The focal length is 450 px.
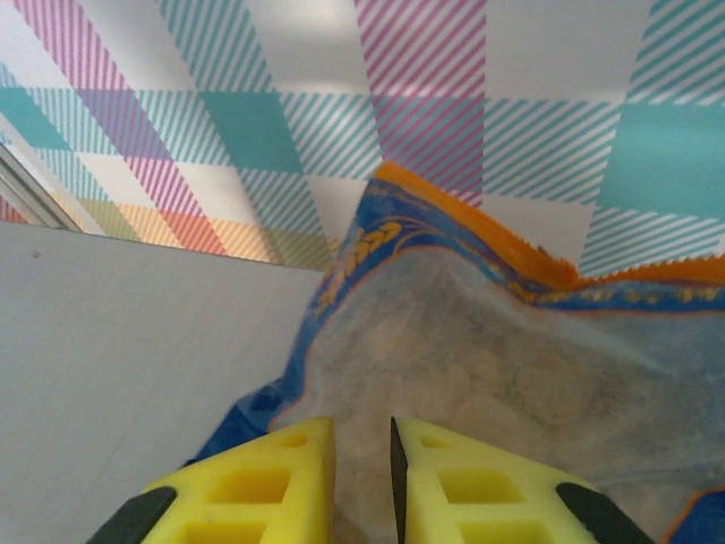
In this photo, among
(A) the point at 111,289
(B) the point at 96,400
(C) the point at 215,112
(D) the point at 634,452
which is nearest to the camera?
(D) the point at 634,452

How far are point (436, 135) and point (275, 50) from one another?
0.468 ft

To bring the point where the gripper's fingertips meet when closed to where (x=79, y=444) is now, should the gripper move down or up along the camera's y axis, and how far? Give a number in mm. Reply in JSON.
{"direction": "down", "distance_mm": 38}

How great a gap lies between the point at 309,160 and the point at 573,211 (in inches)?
9.36

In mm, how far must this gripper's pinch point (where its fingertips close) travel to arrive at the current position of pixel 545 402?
81

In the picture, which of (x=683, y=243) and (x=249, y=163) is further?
(x=249, y=163)

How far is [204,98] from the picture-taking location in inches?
16.31

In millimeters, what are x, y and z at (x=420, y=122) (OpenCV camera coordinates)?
(50, -118, 349)

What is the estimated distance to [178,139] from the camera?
47.6 cm

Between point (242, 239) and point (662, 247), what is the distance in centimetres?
45.7

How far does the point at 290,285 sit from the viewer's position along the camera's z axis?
222mm

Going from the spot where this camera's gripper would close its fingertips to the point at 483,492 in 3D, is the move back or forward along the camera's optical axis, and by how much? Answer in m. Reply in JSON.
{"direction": "back", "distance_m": 0.022}

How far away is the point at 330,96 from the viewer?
0.362 meters

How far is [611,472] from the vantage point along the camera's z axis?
12.9 centimetres

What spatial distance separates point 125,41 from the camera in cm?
39.7

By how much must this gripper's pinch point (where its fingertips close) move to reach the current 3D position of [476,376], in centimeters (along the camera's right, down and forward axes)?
(4.0, 0.1, 6.2)

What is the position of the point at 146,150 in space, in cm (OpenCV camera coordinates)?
(-24.4, -14.3, 51.3)

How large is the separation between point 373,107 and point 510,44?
0.113 meters

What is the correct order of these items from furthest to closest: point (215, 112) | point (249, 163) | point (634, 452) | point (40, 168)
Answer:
1. point (40, 168)
2. point (249, 163)
3. point (215, 112)
4. point (634, 452)

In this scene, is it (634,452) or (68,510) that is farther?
(68,510)

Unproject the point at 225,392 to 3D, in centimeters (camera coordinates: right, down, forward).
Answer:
(-5.6, 5.1, 19.0)

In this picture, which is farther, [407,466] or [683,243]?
[683,243]

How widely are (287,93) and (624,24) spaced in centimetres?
24.6

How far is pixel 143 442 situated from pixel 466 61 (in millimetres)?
292

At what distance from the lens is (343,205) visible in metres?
0.458

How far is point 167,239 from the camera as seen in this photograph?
667mm

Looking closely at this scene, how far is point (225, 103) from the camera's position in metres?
0.411
